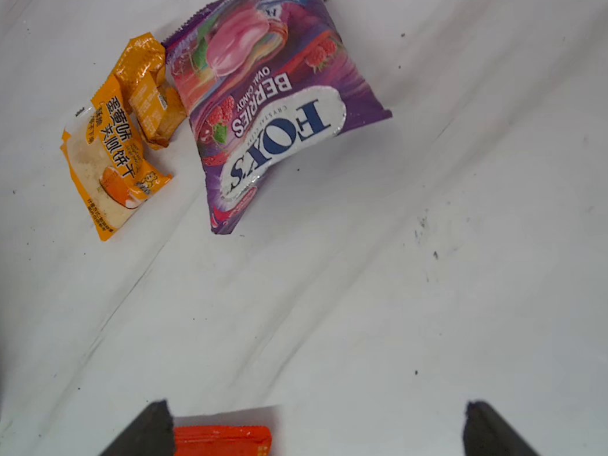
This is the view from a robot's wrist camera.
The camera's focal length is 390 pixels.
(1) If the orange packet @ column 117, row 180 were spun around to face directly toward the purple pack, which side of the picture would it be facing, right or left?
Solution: right
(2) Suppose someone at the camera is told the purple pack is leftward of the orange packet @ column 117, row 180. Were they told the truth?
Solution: no
